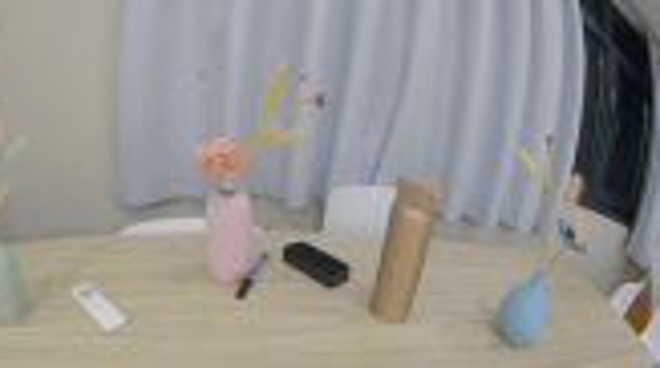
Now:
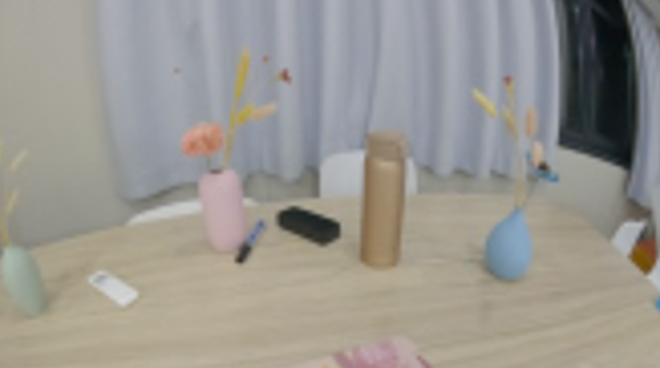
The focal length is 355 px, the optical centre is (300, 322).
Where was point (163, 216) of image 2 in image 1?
[160, 231]
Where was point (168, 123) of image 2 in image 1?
[177, 130]
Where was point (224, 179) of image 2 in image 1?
[235, 204]
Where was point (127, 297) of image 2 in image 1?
[113, 320]
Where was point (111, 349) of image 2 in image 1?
out of view
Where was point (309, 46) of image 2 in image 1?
[335, 70]
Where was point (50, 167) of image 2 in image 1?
[50, 158]
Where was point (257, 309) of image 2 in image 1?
[255, 356]
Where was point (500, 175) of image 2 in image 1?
[507, 227]
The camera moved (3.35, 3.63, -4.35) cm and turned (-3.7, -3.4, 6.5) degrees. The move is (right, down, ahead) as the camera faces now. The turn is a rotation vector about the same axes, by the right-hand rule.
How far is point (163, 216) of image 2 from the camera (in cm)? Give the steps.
Same point in image 1: (160, 231)
Lens distortion: too large to triangulate
Estimated depth ≈ 76.5 cm
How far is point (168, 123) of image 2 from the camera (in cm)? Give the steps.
Same point in image 1: (177, 130)
Lens distortion: too large to triangulate
Estimated depth ≈ 92.0 cm
